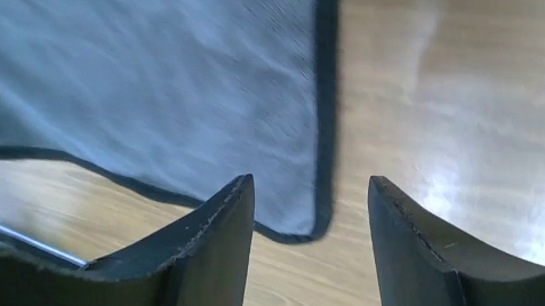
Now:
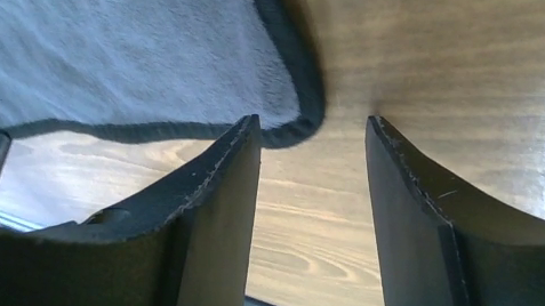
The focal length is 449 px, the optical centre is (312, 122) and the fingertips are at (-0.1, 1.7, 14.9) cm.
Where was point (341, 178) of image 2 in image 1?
[344, 262]
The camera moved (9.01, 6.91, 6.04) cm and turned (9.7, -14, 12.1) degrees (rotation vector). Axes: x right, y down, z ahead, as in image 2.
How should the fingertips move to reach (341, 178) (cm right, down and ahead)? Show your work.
Same point in image 1: (344, 262)
Lens distortion: small
Without the rotation = (344, 262) rotated by (-9.7, 14, -12.1) degrees = (507, 338)
Parallax in x = 507 - 341 = 166 px
Pixels from centre = 507 - 312 = 195 px
Depth = (focal length × move right - pixels from centre × move ahead) / parallax = (449 × 9.01 - 195 × 6.04) / 166 = (4045.49 - 1177.8) / 166 = 2867.69 / 166 = 17.3 cm
Right of the camera = (x - centre x) × depth / focal length = (341 - 312) × 17.3 / 449 = 1.1 cm
Down from the camera = (y - centre y) × depth / focal length = (178 - 122) × 17.3 / 449 = 2.2 cm
From the fingertips = (right, down, depth) - fingertips = (1.1, 2.2, 17.3) - (-0.1, 1.7, 14.9) = (1.2, 0.5, 2.4) cm
If I closed now, would that point be between the fingertips? no
